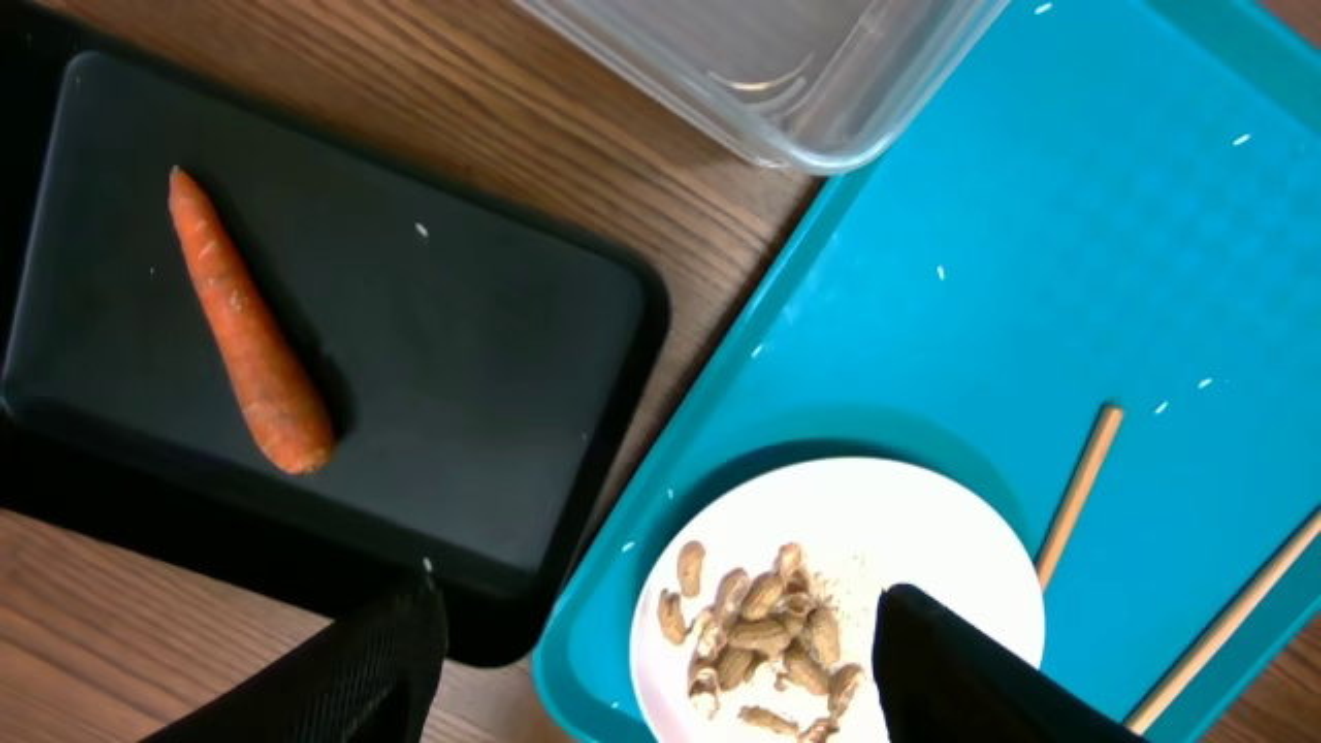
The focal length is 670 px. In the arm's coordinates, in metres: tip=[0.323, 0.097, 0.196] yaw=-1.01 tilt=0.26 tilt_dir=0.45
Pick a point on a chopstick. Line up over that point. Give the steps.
Chopstick: pixel (1231, 618)
Where the gripper would land: (647, 362)
Offset right in the image ≈ 0.281 m
Offset up in the image ≈ -0.124 m
Image right, in the arm's axes = (cos(yaw), sin(yaw)) = (cos(-1.01), sin(-1.01)) = (0.532, -0.847)
Image up, in the arm's axes = (-sin(yaw), cos(yaw)) = (0.847, 0.532)
Move = offset right * image right + offset up * image up = 0.281 * (0.532, -0.847) + (-0.124) * (0.847, 0.532) = (0.044, -0.304) m
Goal = tip + move = (0.323, 0.097) + (0.044, -0.304) = (0.367, -0.207) m
Length of the move = sqrt(0.044^2 + (-0.304)^2) = 0.307 m
Lined up before the move (within 0.02 m)? 0.307 >= 0.02, so no
